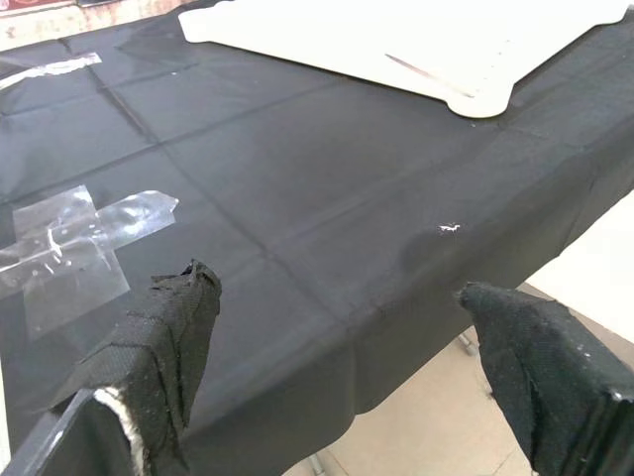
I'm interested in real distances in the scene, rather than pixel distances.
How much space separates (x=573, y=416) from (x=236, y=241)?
21.8 cm

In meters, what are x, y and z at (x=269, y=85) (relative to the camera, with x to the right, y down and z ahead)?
(-0.057, -0.166, 0.453)

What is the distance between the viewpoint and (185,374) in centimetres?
7.9

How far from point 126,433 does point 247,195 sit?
0.24m

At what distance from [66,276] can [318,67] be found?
1.203ft

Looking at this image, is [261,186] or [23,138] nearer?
[261,186]

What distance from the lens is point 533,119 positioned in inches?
13.66

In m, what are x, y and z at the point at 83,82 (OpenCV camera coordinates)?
(-0.310, -0.197, 0.527)

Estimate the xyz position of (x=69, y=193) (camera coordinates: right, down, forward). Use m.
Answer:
(-0.202, -0.032, 0.323)

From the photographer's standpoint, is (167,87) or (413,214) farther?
(167,87)

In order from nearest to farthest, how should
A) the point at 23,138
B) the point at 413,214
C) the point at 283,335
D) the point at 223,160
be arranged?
the point at 283,335
the point at 413,214
the point at 223,160
the point at 23,138

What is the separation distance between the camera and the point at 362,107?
1.285 ft

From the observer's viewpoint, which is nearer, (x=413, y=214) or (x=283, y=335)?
(x=283, y=335)

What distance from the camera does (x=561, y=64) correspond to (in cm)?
42.3

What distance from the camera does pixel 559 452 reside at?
0.226 ft

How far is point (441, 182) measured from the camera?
0.963ft

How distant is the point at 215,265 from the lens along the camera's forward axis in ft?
0.81

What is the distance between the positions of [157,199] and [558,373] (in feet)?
0.95

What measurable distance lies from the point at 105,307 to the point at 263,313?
0.09m

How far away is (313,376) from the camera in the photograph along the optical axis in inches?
8.23

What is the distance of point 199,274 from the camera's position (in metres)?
0.10

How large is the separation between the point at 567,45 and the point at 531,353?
0.51m

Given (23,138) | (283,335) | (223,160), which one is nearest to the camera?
(283,335)
